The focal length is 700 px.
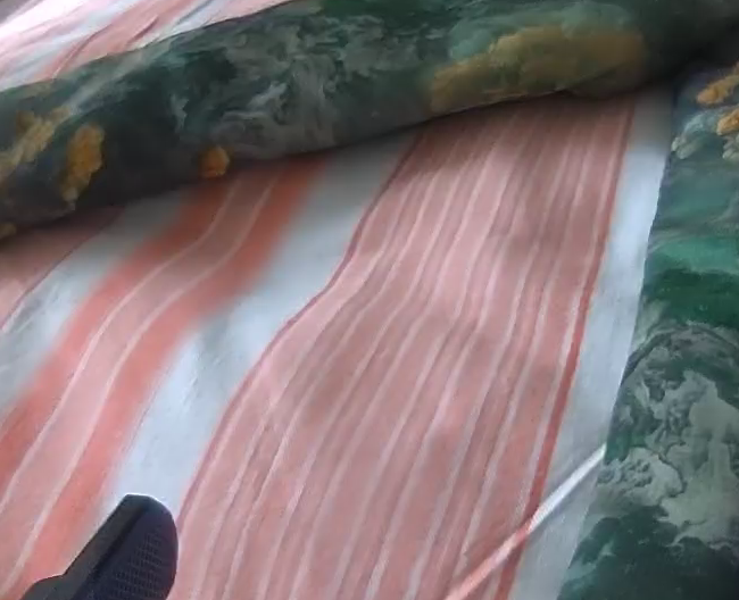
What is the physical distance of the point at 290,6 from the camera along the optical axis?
13.17 inches

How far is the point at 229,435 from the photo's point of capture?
184 millimetres

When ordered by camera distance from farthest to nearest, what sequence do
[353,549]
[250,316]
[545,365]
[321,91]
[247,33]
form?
1. [247,33]
2. [321,91]
3. [250,316]
4. [545,365]
5. [353,549]

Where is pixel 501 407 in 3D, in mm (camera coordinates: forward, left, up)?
(174, -33, -27)

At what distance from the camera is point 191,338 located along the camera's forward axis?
214mm

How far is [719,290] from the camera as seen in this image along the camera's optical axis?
0.494ft

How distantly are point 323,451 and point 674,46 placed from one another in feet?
0.69

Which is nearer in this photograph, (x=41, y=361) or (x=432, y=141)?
(x=41, y=361)

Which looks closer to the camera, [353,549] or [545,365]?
[353,549]

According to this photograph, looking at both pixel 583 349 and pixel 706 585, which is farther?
pixel 583 349

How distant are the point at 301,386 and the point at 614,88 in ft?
0.58

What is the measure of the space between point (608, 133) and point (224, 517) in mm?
194

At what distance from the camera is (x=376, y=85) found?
256 mm

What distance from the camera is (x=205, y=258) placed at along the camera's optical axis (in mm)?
243

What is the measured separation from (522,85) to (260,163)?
0.11 m

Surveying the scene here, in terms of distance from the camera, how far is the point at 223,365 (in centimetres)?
20.3

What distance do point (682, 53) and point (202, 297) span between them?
209mm

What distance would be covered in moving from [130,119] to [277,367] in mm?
132

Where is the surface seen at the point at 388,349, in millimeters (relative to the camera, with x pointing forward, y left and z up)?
(196, -5, -14)

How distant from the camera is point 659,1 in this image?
25.4 centimetres

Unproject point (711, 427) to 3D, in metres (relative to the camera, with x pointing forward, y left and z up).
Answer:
(0.123, -0.065, -0.025)

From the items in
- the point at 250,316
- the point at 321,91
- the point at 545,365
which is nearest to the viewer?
the point at 545,365

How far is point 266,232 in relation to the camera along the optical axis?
0.25 m
